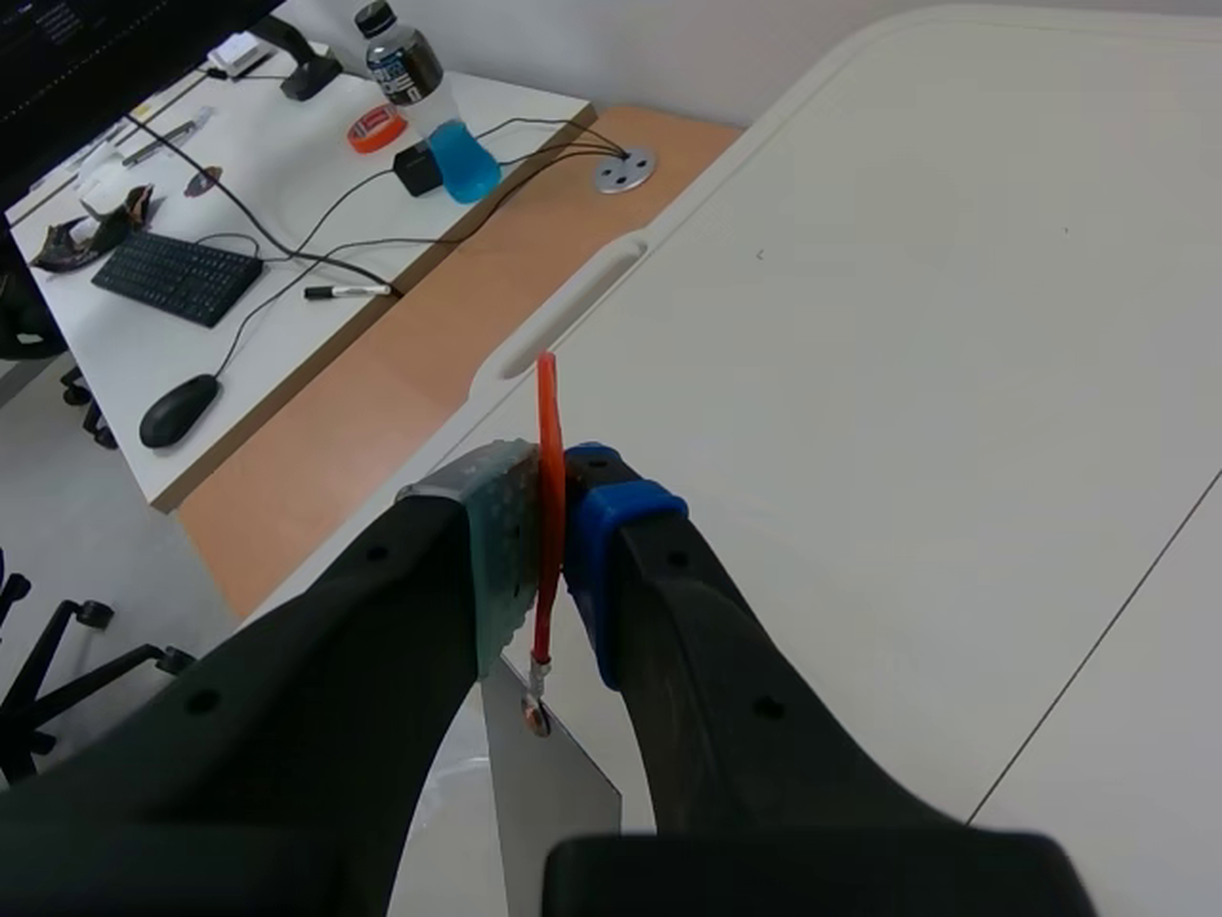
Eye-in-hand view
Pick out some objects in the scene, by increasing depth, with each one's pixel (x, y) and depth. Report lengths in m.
blue drink bottle: [405, 65]; 0.761 m
black computer mouse: [168, 421]; 0.828 m
black power adapter: [415, 167]; 0.913 m
black keyboard: [199, 283]; 1.004 m
red tape roll: [375, 130]; 1.080 m

